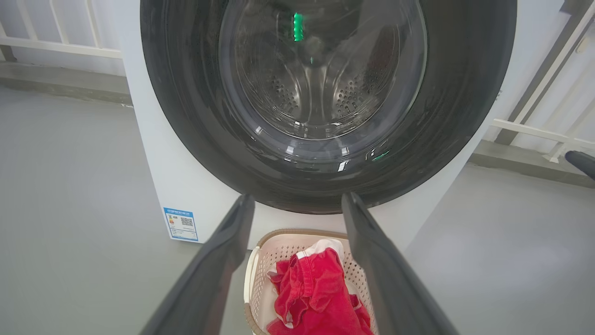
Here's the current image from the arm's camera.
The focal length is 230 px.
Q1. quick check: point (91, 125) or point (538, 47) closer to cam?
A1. point (538, 47)

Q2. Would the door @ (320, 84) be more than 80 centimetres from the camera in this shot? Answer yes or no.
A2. No

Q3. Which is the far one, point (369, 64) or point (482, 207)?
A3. point (482, 207)

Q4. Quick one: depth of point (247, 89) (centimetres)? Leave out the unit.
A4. 38.9

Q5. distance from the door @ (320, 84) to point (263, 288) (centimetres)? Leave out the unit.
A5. 44.7

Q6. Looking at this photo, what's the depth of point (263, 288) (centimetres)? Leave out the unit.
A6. 51.4

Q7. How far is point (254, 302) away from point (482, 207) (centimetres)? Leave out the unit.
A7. 105.5

